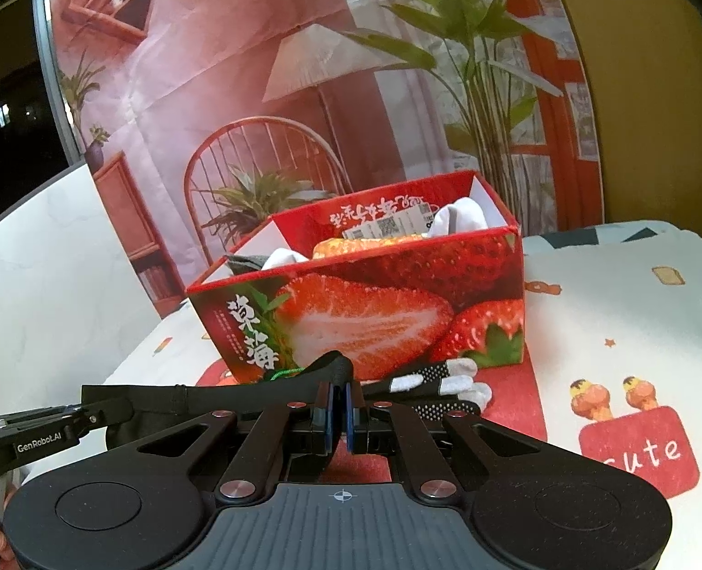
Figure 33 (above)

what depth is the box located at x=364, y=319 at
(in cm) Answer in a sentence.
The range from the camera to the box located at x=364, y=319 is 28.0 centimeters.

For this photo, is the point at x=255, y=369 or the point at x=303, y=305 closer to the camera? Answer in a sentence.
Looking at the point at x=255, y=369 and the point at x=303, y=305, what sits nearer the lens is the point at x=303, y=305.

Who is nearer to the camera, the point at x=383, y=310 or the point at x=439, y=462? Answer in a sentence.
Between the point at x=383, y=310 and the point at x=439, y=462, the one closer to the camera is the point at x=439, y=462.

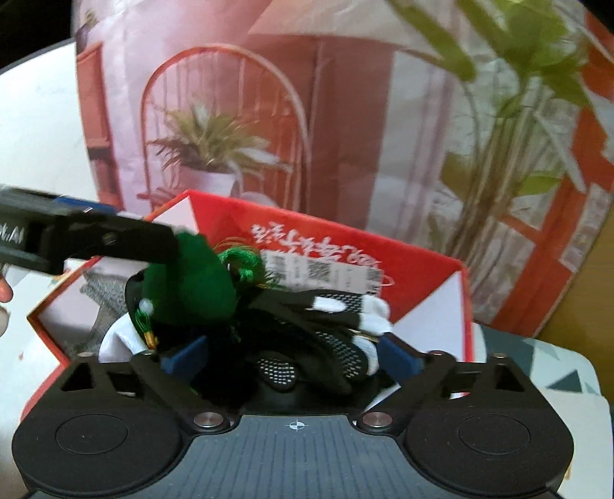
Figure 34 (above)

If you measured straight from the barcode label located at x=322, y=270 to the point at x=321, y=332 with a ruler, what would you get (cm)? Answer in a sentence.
Measured in 3D, the distance from the barcode label located at x=322, y=270 to the point at x=321, y=332 is 11.8 centimeters.

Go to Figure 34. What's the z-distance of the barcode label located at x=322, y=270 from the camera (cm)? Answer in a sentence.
The barcode label located at x=322, y=270 appears at a camera distance of 29.1 centimeters.

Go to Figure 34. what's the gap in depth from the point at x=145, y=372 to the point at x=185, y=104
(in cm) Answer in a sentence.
Relative to the camera, the point at x=185, y=104 is deeper than the point at x=145, y=372 by 38.3 centimeters.

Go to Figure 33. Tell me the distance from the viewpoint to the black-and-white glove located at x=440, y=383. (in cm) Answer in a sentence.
The camera is separated from the black-and-white glove located at x=440, y=383 by 24.3 centimeters.

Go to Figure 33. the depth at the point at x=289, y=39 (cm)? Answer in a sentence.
The distance between the lens and the point at x=289, y=39 is 51.6 centimeters.

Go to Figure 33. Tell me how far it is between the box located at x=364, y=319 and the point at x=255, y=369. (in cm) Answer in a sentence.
The point at x=255, y=369 lies at a distance from the box located at x=364, y=319 of about 14.3 centimeters.

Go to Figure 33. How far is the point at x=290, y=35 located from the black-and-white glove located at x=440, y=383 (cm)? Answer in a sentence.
Taking depth into account, the point at x=290, y=35 and the black-and-white glove located at x=440, y=383 are 63.5 centimeters apart.

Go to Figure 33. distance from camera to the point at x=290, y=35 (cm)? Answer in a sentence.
Relative to the camera, the point at x=290, y=35 sits at a depth of 51.0 centimeters.

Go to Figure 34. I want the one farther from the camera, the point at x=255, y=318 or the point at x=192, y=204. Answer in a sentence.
Of the point at x=255, y=318 and the point at x=192, y=204, the one with the larger depth is the point at x=192, y=204.

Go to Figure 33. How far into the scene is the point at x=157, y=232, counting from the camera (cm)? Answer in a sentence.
Looking through the camera, the point at x=157, y=232 is about 81.8 centimeters away.

